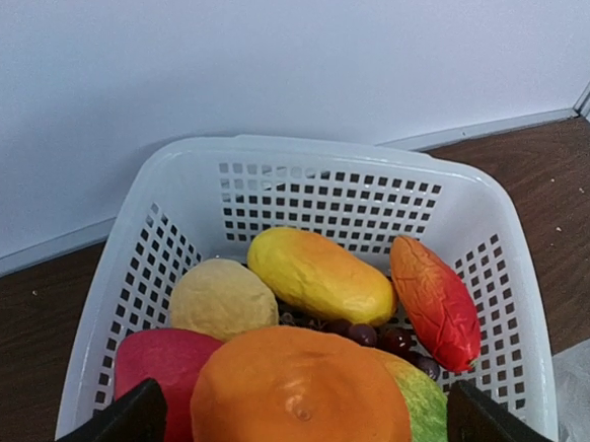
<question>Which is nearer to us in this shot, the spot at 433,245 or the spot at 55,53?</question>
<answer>Closer: the spot at 55,53</answer>
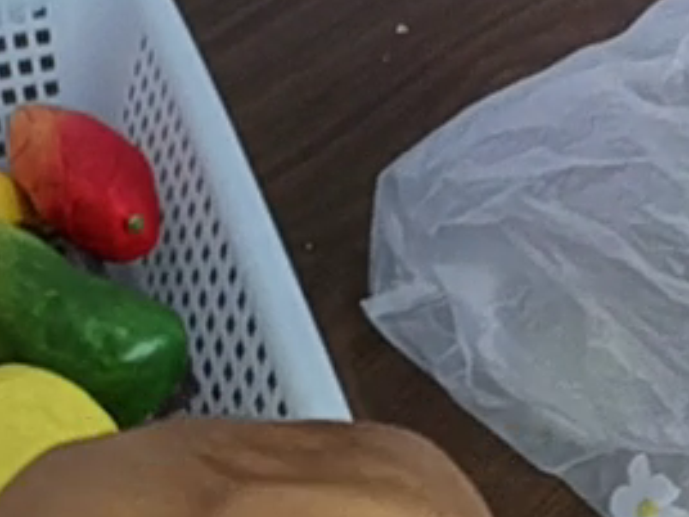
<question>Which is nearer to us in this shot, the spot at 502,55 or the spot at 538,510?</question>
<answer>Closer: the spot at 538,510</answer>
